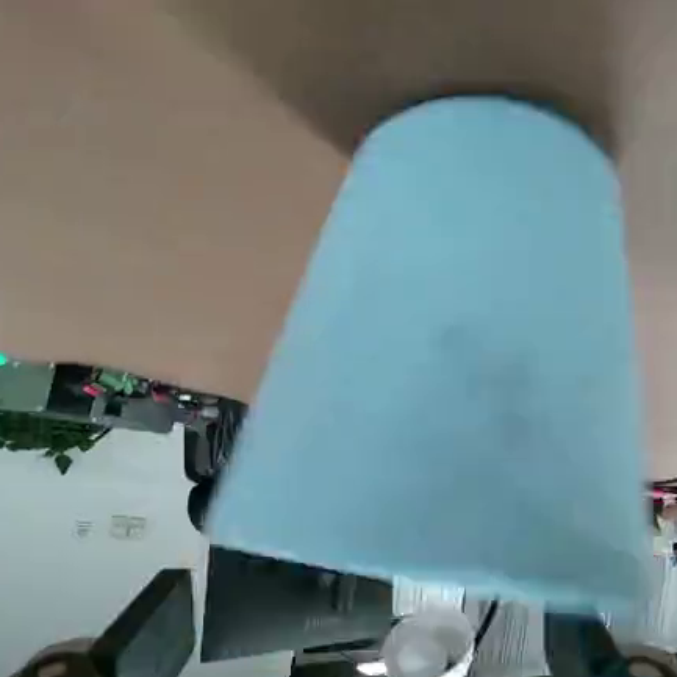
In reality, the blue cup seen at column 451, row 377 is 5.9cm wide.
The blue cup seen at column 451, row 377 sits 8.3cm from the camera.
